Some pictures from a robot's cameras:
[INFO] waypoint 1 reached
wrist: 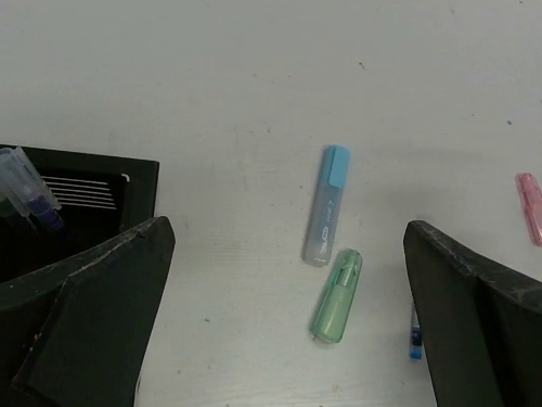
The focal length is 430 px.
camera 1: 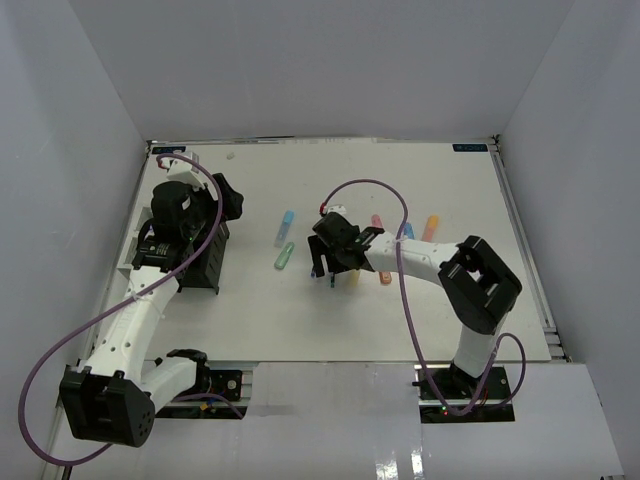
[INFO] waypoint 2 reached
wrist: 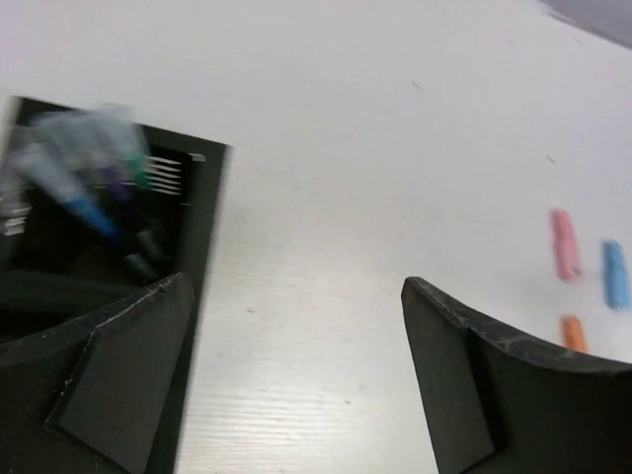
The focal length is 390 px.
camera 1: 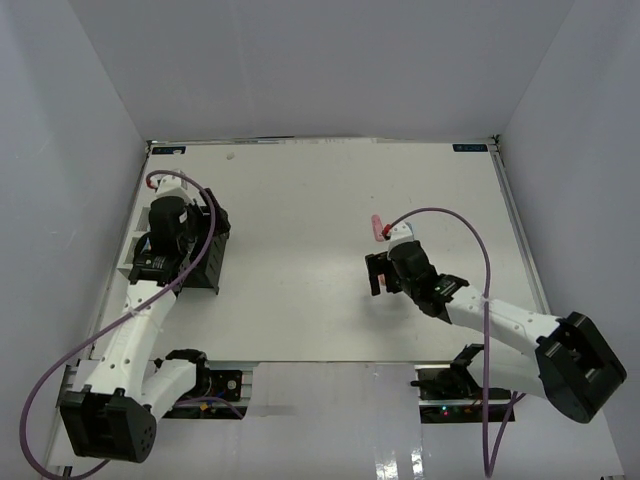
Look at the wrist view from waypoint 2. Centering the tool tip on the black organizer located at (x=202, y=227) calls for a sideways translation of 5 cm left.
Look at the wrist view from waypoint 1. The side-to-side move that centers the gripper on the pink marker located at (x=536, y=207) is 27 cm right.
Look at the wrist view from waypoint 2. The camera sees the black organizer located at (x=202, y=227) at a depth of 21 cm.
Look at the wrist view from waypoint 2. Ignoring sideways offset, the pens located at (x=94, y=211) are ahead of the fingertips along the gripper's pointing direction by 6 cm.
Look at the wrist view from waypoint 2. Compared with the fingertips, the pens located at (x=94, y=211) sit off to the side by 11 cm left.
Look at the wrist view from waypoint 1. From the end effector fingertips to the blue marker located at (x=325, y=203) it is 25 cm.
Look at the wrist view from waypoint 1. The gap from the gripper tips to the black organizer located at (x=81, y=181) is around 15 cm.
